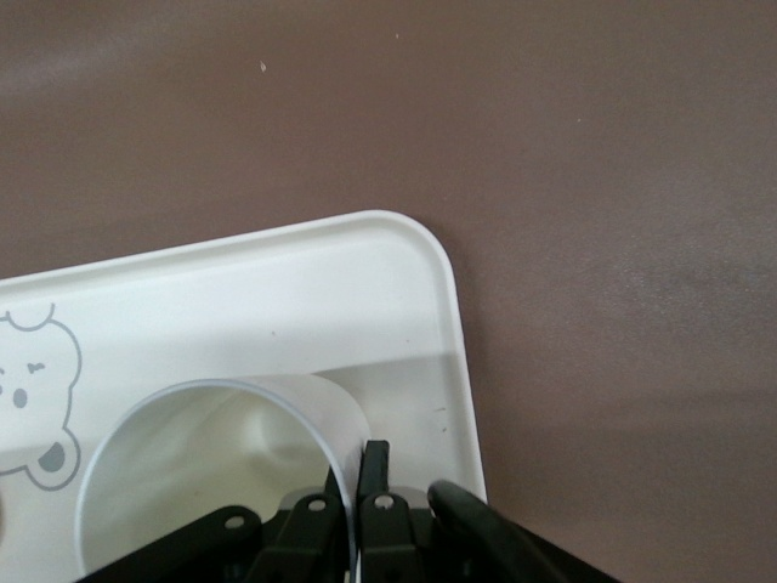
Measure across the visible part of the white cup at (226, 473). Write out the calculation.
Actual size ≈ 7.6 cm
Edge pixels: (84, 477), (359, 470)
Size in pixels = √((359 − 84)² + (477 − 470)²) = 275 px
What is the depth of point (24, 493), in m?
0.23
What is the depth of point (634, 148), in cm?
19.1
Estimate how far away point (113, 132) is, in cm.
23.5
